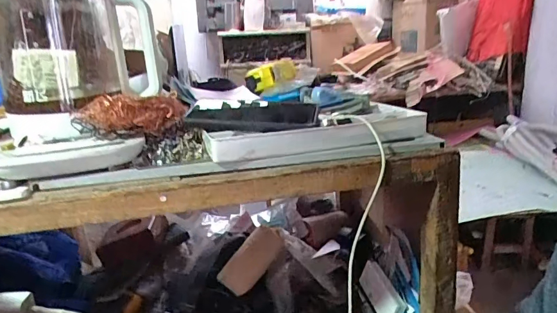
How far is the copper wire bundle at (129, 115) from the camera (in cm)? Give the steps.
Endpoints: (73, 113), (184, 115)
Physical span ≈ 13.0 cm
Span in the image = √((184 - 73)² + (115 - 113)²) = 111 px
Focal length ≈ 430 px
Depth = focal length · physical span / span in the image = 430 · 13.0 / 111 = 50.4 cm
